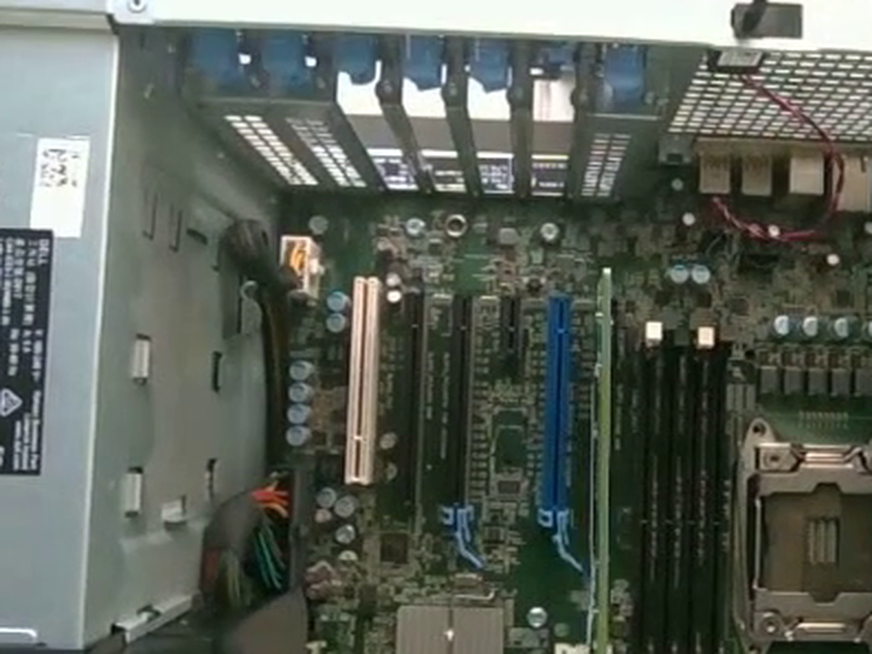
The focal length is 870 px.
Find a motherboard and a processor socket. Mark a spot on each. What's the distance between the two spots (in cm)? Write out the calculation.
Motherboard: pixel (638, 440), depth ~ 37.1 cm
Processor socket: pixel (818, 510), depth ~ 36.9 cm
Gap in the image plane ~ 8.3 cm
Depth gap = 37.1 - 36.9 = 0.2 cm
Total distance = sqrt(gap in the image plane**2 + depth gap**2) = sqrt(8.3**2 + 0.2**2) = 8.3 cm
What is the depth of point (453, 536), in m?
0.367
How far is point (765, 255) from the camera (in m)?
0.370
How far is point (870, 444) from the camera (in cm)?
37.4
